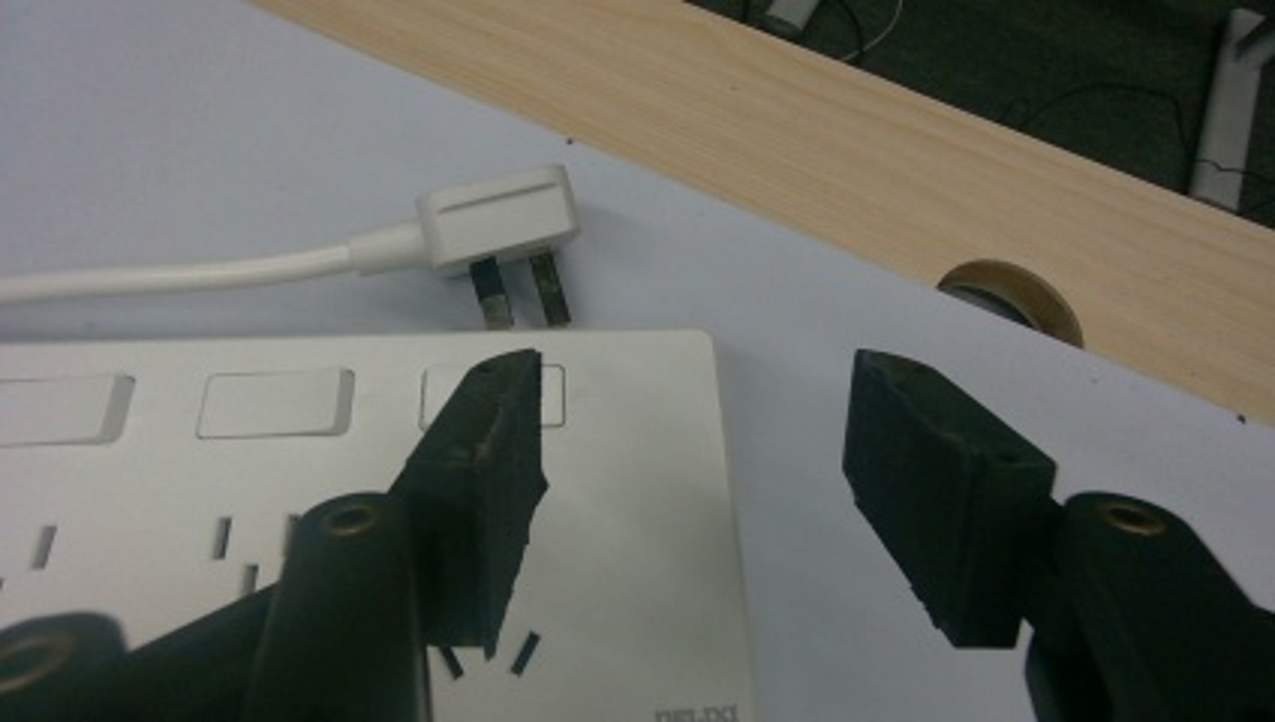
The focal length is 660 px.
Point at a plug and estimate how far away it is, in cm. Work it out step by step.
Location: (497, 221)
Edge pixels: (437, 271), (567, 243)
Size in the image = sqrt((567 - 437)^2 + (271 - 243)^2) = 133 px
Actual size ≈ 3.1 cm
Distance = focal length * actual size / size in the image = 660 * 3.1 / 133 = 15.4 cm
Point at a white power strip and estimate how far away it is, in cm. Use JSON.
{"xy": [178, 443], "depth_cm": 13.0}
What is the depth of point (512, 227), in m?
0.147
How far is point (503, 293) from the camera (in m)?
0.156
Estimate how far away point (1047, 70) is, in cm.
109.7
